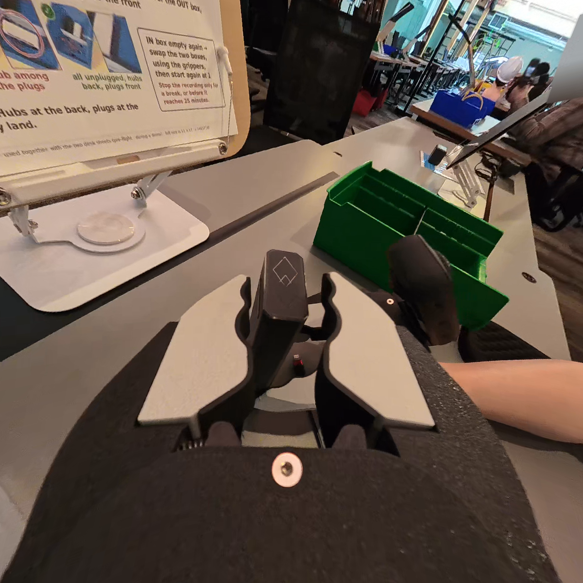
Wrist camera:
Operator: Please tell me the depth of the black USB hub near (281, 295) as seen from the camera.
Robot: 13.5 centimeters
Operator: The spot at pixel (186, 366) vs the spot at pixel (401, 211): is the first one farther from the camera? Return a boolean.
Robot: False
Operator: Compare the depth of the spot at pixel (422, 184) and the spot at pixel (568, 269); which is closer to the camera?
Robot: The spot at pixel (422, 184)
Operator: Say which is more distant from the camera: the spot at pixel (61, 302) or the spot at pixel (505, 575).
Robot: The spot at pixel (61, 302)
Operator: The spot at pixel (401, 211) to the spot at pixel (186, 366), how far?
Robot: 54.2 centimeters
